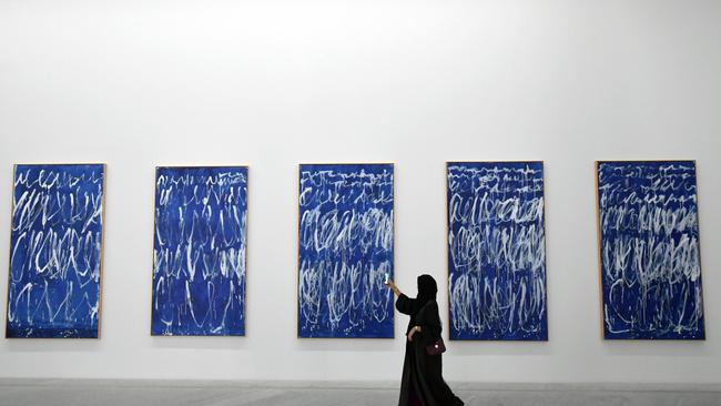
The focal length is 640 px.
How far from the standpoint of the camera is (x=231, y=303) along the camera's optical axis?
32.3 ft

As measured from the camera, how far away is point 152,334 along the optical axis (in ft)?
32.3

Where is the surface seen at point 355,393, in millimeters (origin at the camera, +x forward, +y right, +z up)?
(9055, -71, -2694)

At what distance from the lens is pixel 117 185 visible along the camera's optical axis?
1018cm

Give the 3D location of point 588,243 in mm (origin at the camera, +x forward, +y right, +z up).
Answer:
(9750, 3476, -617)

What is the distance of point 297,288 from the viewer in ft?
32.2

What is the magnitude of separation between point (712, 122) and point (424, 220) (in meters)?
4.70

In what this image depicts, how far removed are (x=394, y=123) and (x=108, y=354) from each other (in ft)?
18.7

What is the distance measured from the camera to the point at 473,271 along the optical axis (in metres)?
9.71

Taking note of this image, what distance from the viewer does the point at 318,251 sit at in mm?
9852

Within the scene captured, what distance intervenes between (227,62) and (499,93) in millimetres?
4367

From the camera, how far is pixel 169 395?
884 centimetres

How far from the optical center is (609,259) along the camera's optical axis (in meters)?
9.66

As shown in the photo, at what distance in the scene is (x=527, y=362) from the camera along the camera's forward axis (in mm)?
9609

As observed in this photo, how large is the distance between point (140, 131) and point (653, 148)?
8079 millimetres

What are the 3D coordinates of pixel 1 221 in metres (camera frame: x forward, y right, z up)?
(10.19, -5.72, -0.29)

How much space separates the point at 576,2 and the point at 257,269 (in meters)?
6.56

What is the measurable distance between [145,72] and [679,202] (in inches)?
339
